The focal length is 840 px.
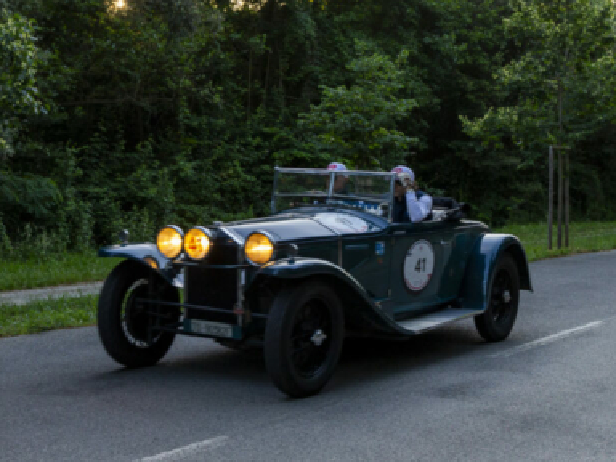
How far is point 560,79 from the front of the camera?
19807 millimetres

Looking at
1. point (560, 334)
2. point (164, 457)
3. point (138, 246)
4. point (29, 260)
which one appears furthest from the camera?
point (29, 260)

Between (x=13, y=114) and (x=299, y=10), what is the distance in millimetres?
21117

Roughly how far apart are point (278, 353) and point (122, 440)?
4.44 ft

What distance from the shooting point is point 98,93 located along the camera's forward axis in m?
23.6

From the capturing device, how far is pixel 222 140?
26.8 metres

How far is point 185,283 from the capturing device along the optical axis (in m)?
6.97

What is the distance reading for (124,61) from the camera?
22636mm

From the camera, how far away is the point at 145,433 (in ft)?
17.5

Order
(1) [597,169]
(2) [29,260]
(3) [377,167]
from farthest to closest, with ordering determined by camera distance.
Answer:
(1) [597,169]
(3) [377,167]
(2) [29,260]

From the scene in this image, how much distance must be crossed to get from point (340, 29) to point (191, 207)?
11737 millimetres

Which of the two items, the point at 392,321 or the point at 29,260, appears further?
the point at 29,260

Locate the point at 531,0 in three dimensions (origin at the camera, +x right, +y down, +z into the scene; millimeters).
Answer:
(5129, -5305, 20142)

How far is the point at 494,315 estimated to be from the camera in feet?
29.4

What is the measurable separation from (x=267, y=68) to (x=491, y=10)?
10.4m

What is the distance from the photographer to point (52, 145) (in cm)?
2221

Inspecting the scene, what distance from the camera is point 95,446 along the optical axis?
5.05m

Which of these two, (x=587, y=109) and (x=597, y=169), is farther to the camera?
(x=597, y=169)

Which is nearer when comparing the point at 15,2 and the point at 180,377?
the point at 180,377

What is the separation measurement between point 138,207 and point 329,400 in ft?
54.2

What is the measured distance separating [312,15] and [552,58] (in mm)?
13483

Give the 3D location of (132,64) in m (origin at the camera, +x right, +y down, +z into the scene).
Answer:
(-4.83, -4.57, 22.96)

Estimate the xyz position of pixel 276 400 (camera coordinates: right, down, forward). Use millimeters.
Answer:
(-234, 1262, 6268)
